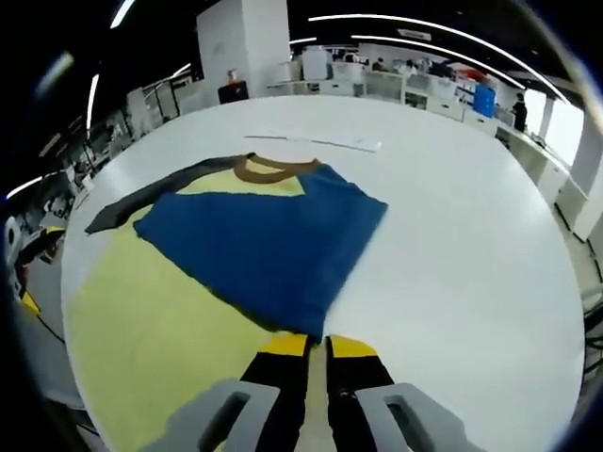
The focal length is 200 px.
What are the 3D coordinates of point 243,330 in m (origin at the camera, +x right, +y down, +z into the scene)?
(-0.049, 0.062, 0.125)

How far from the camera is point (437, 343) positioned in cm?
10.9

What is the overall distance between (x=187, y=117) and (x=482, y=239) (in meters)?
1.603

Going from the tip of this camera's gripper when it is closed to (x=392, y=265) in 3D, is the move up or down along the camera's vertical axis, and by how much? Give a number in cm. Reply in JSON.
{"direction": "up", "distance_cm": 3.7}

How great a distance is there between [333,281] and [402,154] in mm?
268

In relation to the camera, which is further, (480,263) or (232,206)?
(232,206)

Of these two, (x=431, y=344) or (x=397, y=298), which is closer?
(x=431, y=344)

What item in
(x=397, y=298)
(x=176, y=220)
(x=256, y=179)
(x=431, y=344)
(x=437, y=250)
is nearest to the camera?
(x=431, y=344)

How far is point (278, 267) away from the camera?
155 mm

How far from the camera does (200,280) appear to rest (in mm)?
154

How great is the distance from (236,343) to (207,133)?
624 mm

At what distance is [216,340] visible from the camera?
0.121 m

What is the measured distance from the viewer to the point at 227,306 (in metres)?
0.138

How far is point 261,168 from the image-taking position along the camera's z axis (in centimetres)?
26.9

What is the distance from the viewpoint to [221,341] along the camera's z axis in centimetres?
12.1

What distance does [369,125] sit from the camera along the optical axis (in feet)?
1.309

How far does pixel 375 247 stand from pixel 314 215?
66mm

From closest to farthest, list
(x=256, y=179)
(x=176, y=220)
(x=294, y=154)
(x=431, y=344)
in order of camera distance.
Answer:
(x=431, y=344), (x=176, y=220), (x=256, y=179), (x=294, y=154)

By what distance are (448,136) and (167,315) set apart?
664mm

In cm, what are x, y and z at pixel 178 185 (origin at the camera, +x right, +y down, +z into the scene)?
(-22.4, -9.5, 26.8)

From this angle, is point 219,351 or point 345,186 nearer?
point 219,351

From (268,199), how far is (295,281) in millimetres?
112

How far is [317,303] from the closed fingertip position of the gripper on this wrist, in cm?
1.7

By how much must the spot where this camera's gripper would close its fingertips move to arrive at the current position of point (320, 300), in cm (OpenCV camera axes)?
(-0.6, -1.6, 0.5)

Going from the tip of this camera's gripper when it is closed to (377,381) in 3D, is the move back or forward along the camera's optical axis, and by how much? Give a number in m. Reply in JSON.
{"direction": "back", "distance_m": 0.065}

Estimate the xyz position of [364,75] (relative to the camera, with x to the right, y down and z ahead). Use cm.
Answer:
(51.4, -169.1, 144.1)

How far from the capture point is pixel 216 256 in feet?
0.551
